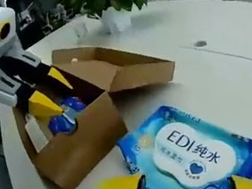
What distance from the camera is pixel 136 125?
32.5cm

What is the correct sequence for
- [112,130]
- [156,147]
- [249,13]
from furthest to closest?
1. [249,13]
2. [112,130]
3. [156,147]

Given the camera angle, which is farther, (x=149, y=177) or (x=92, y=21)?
(x=92, y=21)

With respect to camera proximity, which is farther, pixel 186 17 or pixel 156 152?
pixel 186 17

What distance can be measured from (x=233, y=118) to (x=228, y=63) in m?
0.174

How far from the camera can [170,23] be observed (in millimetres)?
716

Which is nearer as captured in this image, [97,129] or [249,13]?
[97,129]

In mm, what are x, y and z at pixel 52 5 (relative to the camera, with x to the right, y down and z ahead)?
(-2789, -2918, 5565)

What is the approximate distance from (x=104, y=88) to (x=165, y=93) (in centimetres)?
13.6

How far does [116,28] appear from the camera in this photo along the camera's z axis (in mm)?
804

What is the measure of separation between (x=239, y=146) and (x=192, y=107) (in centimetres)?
13.1

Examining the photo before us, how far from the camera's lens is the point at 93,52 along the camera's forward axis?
1.848ft

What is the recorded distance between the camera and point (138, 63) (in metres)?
0.434

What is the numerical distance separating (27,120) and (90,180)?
0.257 meters

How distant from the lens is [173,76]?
1.312 feet

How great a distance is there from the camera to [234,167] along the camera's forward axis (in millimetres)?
168

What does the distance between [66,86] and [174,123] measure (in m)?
0.169

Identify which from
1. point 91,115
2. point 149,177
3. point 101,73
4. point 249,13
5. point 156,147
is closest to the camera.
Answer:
point 149,177

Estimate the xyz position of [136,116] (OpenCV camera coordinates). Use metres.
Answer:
(0.018, 0.041, 0.342)

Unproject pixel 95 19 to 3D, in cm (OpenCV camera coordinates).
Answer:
(-27.0, -56.1, 134.3)

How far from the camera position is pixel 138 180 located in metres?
0.100

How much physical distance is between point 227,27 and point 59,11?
20.311 ft

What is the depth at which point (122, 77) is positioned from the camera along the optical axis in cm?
27.2
